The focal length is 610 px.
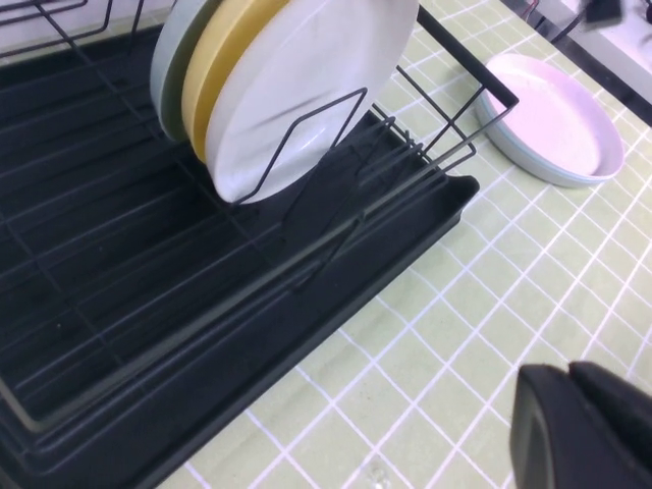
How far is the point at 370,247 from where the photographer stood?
0.467 m

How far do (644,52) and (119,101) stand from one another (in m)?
0.814

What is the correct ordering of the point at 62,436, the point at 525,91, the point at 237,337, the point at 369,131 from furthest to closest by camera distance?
the point at 525,91
the point at 369,131
the point at 237,337
the point at 62,436

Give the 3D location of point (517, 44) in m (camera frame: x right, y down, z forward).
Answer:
(0.248, -0.267, 0.792)

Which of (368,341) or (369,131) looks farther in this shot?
(369,131)

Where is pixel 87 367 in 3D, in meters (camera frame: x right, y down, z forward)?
(-0.127, 0.062, 0.335)

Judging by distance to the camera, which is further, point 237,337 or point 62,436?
point 237,337

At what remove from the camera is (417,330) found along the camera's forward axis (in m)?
0.453

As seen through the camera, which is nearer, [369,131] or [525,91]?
[369,131]

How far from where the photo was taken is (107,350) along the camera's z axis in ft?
1.126

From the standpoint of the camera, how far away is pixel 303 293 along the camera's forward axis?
1.362ft

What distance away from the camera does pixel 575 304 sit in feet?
1.750

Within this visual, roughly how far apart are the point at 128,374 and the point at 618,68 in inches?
36.03

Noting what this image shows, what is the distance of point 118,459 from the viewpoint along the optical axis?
31.6 cm

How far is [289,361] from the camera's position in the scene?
386 millimetres

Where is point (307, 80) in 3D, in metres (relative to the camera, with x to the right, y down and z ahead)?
(-0.010, -0.116, 0.413)

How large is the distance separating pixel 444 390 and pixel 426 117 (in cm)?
29.5

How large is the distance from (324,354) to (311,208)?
11.9 centimetres

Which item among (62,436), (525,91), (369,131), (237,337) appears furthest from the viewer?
(525,91)

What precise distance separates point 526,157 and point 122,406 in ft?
1.473

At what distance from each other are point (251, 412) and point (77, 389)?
98 millimetres

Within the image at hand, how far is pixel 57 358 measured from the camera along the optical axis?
33.2 cm

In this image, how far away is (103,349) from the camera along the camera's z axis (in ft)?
1.128
